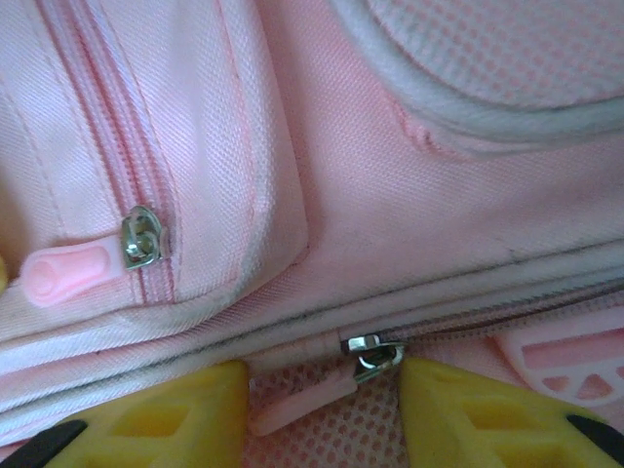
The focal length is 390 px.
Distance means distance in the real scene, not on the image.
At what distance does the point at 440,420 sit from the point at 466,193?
4.3cm

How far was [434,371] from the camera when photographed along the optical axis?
3.14 inches

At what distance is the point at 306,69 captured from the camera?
7.7cm

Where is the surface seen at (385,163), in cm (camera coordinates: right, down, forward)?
(1.5, -1.5, 7.8)

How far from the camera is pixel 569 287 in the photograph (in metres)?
0.08

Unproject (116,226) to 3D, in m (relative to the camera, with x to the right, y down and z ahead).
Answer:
(-0.044, -0.003, 0.087)

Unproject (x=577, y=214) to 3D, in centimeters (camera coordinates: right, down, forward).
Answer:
(5.4, -0.5, 7.7)

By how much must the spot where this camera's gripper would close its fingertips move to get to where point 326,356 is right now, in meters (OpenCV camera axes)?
(0.001, -0.008, -0.008)

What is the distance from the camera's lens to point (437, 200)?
0.08 meters

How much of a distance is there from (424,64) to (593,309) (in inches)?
2.50

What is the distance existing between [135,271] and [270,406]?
0.04 m

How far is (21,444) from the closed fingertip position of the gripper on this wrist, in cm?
7.9

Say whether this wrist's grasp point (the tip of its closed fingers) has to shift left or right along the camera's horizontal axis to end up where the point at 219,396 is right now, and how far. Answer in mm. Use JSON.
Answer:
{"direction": "left", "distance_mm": 20}

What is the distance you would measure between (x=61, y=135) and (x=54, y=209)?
1.8 centimetres

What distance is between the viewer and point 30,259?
0.09m

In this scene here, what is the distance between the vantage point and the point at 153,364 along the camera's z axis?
89 millimetres

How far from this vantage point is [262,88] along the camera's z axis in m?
0.07

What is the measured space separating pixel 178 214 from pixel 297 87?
0.04 meters

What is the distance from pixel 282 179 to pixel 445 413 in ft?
0.17

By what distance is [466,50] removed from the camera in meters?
0.06

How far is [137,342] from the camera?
87 millimetres
